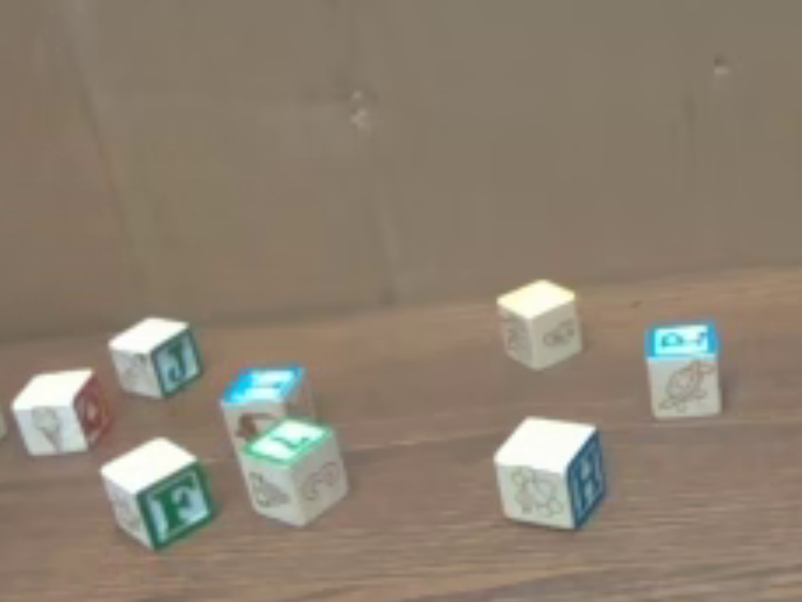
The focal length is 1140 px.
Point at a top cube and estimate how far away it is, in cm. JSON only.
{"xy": [541, 337], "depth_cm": 54.8}
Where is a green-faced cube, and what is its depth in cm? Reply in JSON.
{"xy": [152, 477], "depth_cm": 45.6}
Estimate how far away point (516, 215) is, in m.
0.620
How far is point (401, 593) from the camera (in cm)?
41.5
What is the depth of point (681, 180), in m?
0.602
